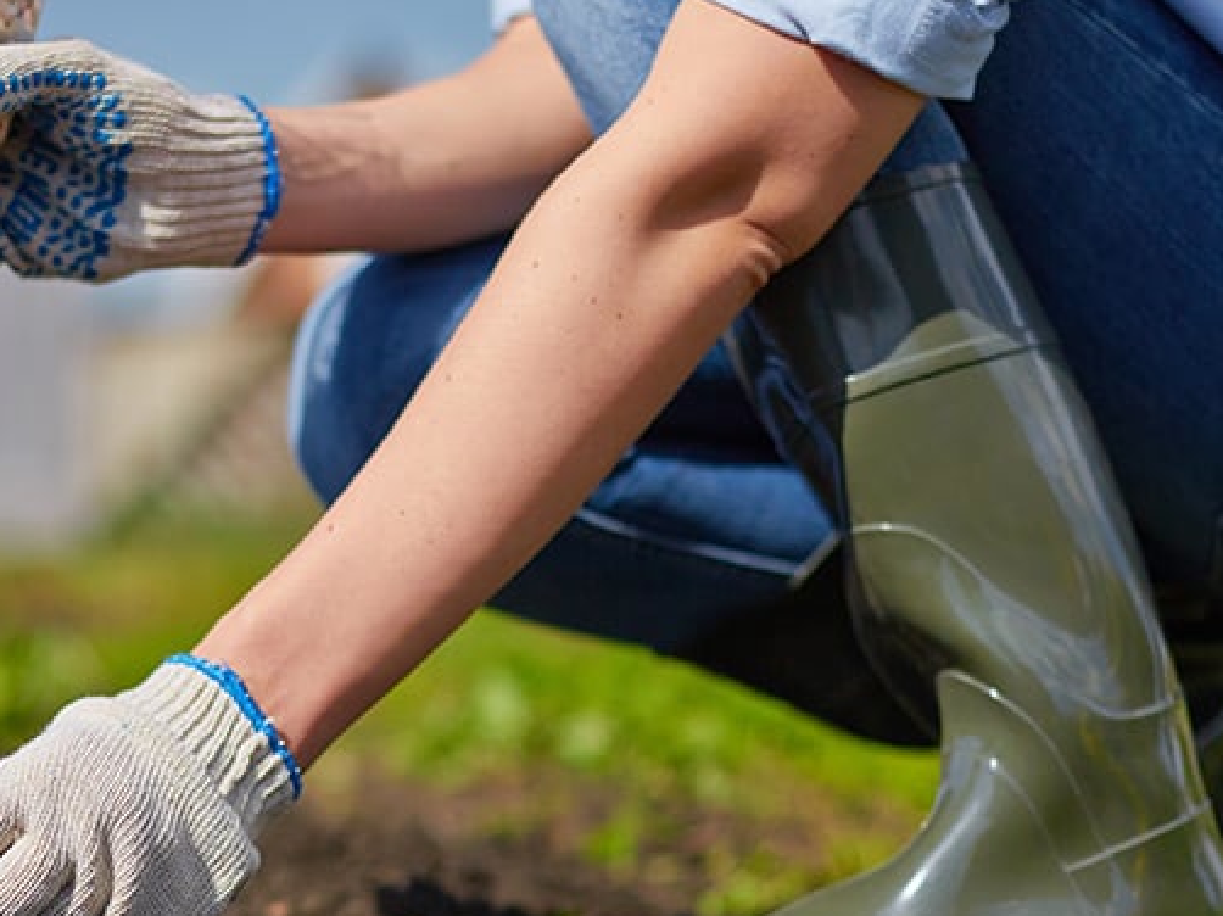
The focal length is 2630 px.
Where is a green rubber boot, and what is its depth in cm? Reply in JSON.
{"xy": [1017, 705], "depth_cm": 106.6}
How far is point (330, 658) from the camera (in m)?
0.965
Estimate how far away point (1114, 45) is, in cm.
107.7
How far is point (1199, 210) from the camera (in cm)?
109.3
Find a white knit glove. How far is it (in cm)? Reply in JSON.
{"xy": [57, 164], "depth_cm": 112.1}
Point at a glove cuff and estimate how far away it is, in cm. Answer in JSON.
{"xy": [222, 734], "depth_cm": 95.7}
